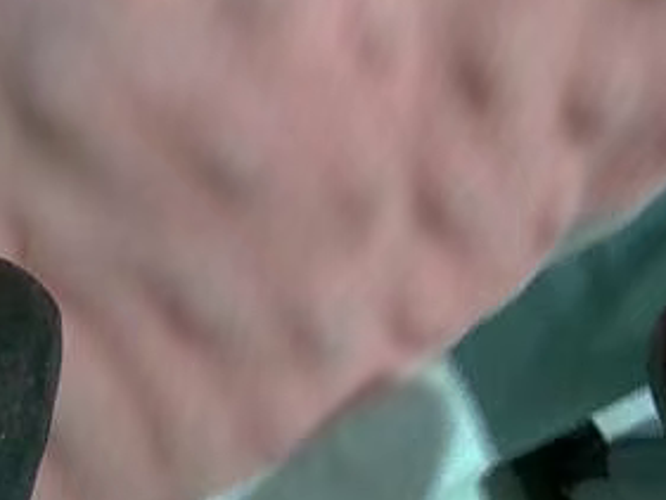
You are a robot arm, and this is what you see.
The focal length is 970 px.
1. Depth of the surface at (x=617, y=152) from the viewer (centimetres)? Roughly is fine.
~13 centimetres
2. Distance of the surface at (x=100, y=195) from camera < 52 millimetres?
no
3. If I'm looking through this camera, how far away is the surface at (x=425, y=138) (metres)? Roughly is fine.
~0.12 metres
